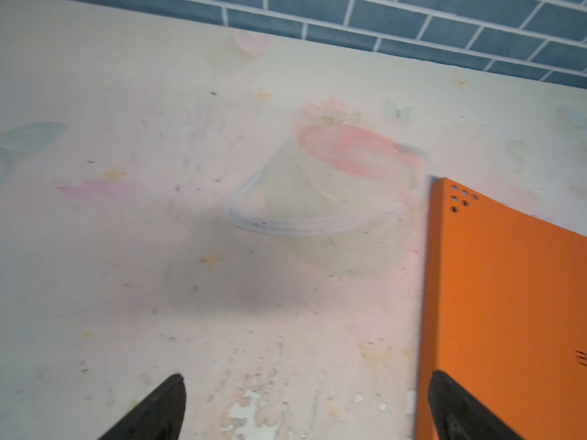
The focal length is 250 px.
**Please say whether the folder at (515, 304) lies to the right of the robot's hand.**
Yep.

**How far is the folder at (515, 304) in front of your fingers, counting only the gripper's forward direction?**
14.1 centimetres.

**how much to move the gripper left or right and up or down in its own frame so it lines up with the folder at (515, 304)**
Right by 22.7 centimetres and down by 8.8 centimetres.

